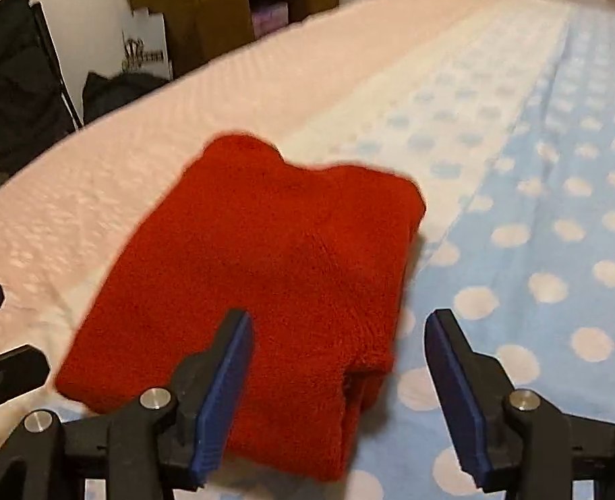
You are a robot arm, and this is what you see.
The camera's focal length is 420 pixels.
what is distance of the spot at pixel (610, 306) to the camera Approx. 22.7 centimeters.
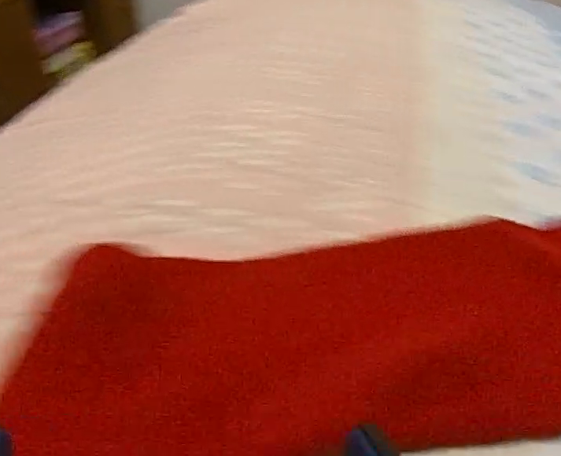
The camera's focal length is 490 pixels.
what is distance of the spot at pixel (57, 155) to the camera Approx. 31.1 centimeters.
